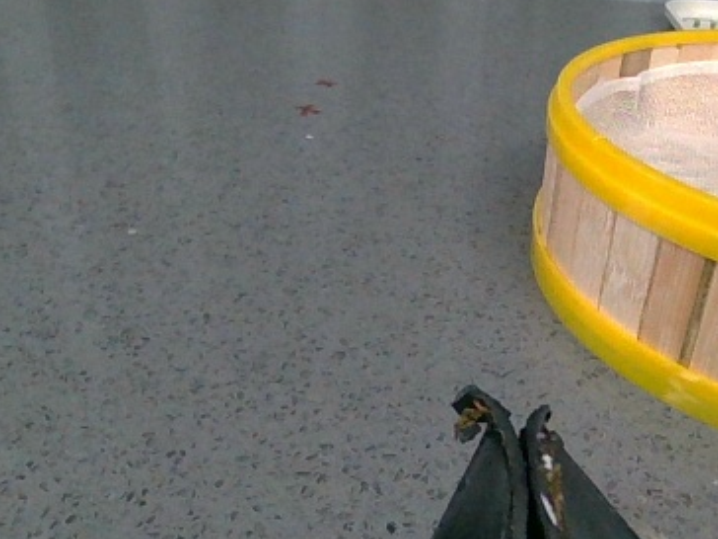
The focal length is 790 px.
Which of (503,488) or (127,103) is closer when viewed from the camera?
(503,488)

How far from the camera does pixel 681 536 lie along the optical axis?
185 mm

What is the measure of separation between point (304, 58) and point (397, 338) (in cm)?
32.0

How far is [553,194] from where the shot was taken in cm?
26.6

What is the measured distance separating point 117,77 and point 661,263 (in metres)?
0.38

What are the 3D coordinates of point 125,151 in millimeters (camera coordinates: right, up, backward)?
(-111, 57, -391)

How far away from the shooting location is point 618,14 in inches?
25.78

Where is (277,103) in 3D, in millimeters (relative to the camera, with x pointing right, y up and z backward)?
(-45, 93, -451)

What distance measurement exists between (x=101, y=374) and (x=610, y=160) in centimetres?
16.3

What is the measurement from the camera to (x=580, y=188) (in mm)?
240

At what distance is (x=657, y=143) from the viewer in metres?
0.33

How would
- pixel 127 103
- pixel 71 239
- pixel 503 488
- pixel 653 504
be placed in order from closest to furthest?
pixel 503 488, pixel 653 504, pixel 71 239, pixel 127 103

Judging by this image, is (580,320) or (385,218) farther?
(385,218)

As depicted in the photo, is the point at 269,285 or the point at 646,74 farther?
the point at 646,74

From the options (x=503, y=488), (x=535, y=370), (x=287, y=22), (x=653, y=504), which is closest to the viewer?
(x=503, y=488)

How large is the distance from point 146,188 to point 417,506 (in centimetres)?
21.5

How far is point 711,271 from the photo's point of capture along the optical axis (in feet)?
0.66

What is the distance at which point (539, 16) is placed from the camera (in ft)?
2.11

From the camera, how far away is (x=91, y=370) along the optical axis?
0.24m

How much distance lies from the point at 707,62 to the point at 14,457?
1.044 ft

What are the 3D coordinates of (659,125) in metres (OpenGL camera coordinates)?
(0.134, 0.064, -0.340)

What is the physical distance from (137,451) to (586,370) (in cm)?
13.4

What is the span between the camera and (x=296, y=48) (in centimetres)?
54.7
